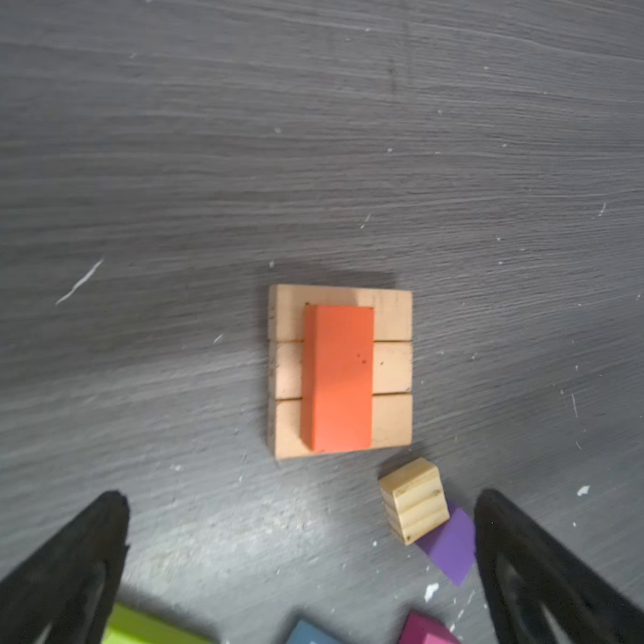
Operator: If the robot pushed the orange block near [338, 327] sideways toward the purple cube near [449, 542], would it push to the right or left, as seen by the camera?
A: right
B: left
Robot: A: right
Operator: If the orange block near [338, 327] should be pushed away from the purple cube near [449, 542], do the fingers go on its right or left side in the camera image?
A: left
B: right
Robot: B: right
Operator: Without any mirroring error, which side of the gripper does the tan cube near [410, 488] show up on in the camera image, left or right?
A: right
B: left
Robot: A: right
